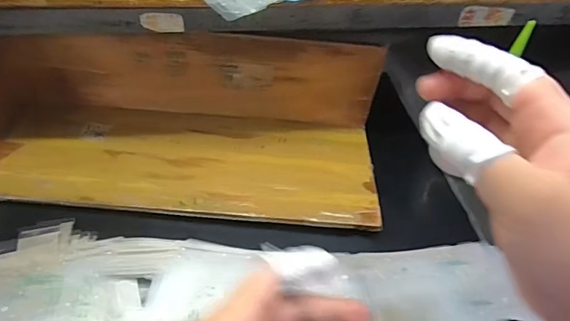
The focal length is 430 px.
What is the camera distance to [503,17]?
413 millimetres

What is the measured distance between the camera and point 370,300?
1.126 feet

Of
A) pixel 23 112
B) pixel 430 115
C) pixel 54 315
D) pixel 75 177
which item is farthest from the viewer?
pixel 23 112

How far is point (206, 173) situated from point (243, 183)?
4.2 cm

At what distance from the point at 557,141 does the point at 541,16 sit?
0.284 metres

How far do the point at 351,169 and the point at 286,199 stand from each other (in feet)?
0.289

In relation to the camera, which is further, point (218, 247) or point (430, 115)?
point (218, 247)

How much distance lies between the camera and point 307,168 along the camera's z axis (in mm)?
482

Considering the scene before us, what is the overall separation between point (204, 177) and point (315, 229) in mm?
128

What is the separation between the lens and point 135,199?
42.8 cm

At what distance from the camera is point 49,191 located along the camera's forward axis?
0.430m

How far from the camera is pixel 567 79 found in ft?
1.783

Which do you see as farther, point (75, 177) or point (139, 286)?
point (75, 177)

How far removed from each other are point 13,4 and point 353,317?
1.103 ft

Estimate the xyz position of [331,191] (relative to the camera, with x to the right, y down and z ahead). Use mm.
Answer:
(48, 33, 461)

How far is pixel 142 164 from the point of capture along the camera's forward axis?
462 millimetres

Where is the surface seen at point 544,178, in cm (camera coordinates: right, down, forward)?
(10.5, 0.7, 18.3)

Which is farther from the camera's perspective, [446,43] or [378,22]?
[378,22]

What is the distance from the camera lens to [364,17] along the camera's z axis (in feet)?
1.280

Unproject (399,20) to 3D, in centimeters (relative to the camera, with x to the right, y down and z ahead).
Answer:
(10.4, -12.8, 39.8)

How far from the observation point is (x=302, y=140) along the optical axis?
1.682 ft

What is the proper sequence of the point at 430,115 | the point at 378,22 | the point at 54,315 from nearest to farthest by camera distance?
the point at 430,115 < the point at 54,315 < the point at 378,22

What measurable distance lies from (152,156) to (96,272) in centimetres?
16.4
